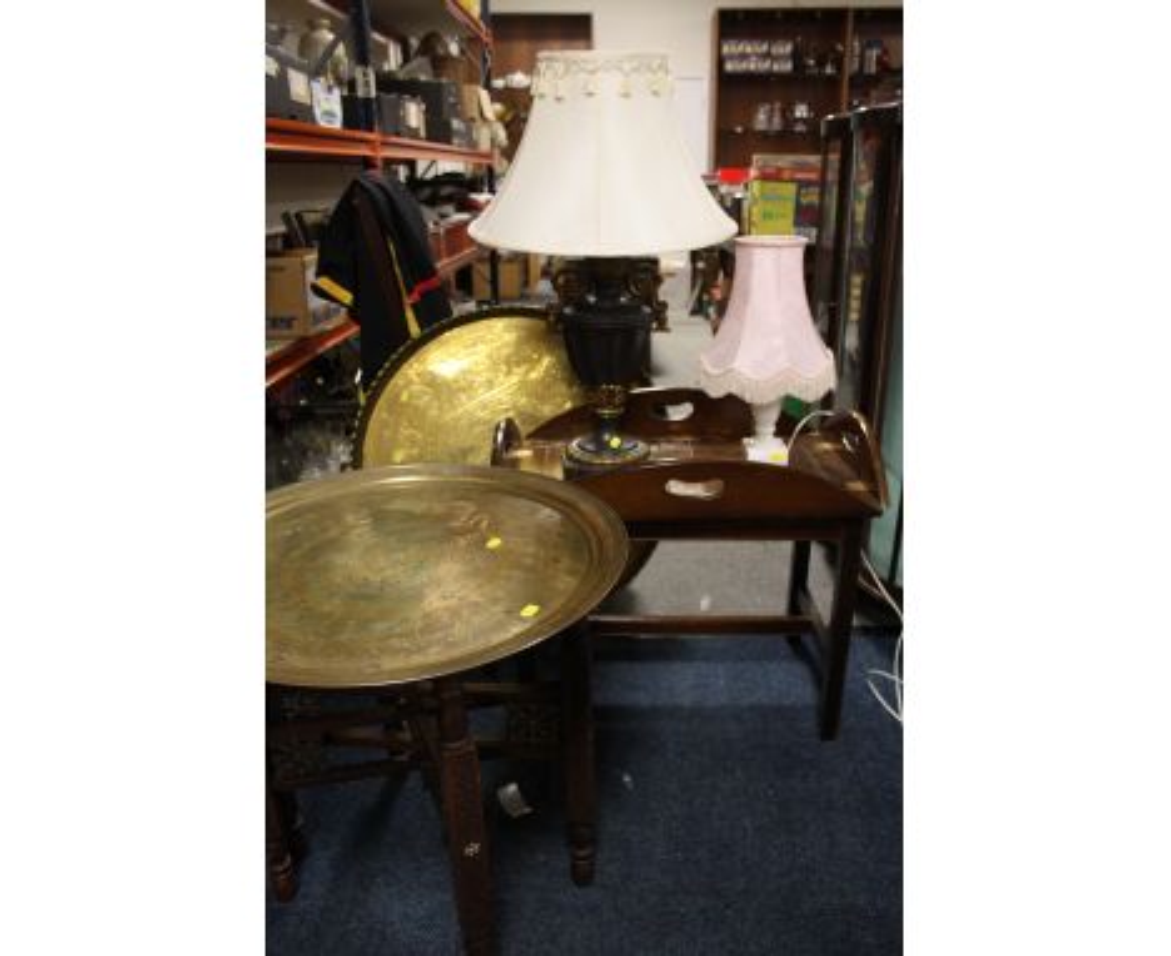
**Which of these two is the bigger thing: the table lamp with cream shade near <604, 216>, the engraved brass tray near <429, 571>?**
The table lamp with cream shade

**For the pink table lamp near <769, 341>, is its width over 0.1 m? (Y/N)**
Y

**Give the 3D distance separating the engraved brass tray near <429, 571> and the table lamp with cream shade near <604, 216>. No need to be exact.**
0.6 m

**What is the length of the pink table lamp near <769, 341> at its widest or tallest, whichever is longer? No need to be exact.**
0.4 m

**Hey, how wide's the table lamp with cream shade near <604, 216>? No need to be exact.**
0.4 m

